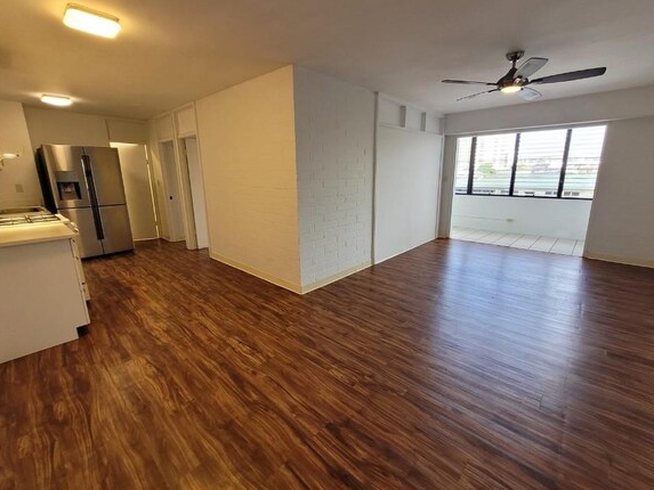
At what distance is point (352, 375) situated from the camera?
2.19 metres

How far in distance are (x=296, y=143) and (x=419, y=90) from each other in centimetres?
217

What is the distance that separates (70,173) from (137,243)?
2.00m

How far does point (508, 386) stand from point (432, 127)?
194 inches

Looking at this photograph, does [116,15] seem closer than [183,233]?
Yes

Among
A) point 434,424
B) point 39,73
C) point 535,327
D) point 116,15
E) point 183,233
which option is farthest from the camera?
point 183,233

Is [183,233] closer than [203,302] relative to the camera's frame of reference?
No

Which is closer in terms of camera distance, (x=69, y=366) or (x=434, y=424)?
(x=434, y=424)

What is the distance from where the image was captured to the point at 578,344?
2.50 m

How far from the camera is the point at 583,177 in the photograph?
5.97 m

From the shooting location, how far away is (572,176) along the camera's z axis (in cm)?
609

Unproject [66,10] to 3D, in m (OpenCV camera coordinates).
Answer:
(-1.78, -1.61, 1.97)

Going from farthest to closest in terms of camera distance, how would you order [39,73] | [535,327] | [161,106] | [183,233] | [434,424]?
[183,233] → [161,106] → [39,73] → [535,327] → [434,424]

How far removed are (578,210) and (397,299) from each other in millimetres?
5469

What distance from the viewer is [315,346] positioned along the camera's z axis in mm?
2563

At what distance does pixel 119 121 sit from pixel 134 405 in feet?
20.1

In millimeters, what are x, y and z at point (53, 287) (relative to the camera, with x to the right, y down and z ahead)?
(-2422, 374, 2617)

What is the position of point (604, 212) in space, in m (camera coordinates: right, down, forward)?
(4.66, -0.55, 4.67)

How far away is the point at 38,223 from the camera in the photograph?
3.24 m

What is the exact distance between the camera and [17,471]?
1540mm

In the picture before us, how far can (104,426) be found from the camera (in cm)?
180

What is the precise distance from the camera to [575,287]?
3.70 meters

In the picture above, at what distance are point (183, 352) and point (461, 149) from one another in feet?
25.3
